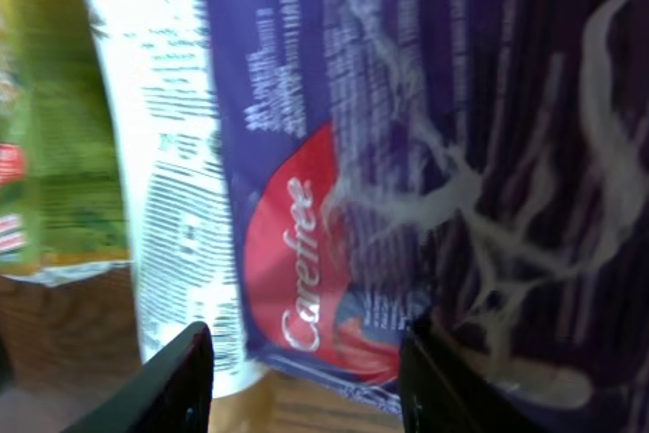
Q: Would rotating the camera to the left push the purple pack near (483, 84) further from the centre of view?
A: yes
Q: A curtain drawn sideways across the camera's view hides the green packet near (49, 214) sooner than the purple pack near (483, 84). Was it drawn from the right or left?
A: left
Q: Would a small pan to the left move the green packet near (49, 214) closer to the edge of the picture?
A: no
